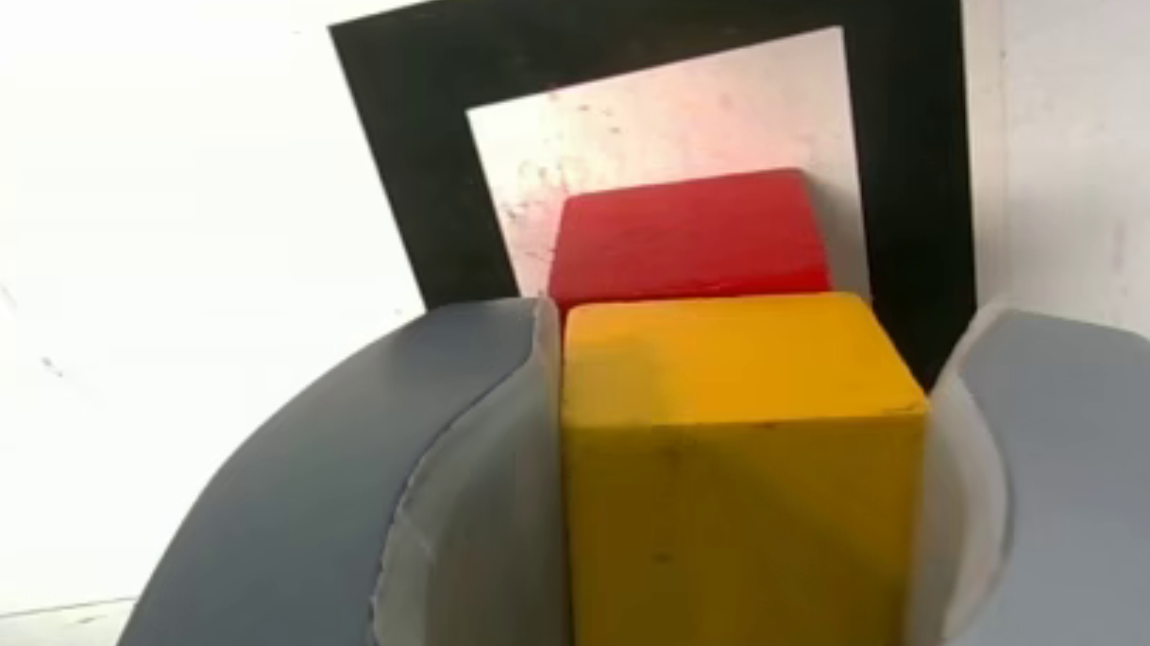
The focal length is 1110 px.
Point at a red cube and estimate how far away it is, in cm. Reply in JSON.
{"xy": [686, 242], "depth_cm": 16.5}
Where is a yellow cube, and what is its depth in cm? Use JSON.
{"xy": [737, 494], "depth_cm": 11.1}
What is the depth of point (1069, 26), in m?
0.17
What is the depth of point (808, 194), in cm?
18.7
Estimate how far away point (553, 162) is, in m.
0.19
